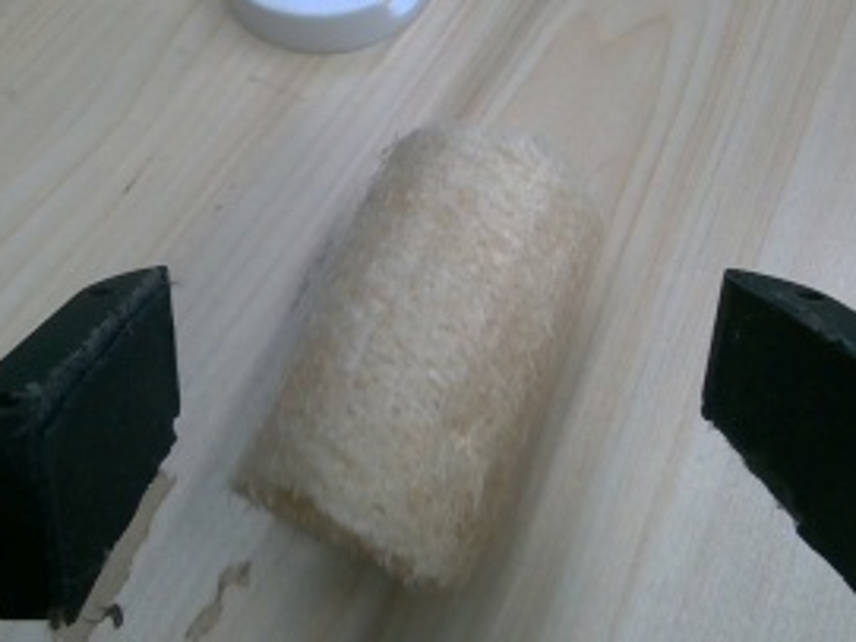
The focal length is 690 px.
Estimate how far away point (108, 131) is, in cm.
19.7
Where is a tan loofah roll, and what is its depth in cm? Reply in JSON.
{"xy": [383, 453], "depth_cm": 11.0}
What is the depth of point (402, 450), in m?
0.111
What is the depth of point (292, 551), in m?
0.148
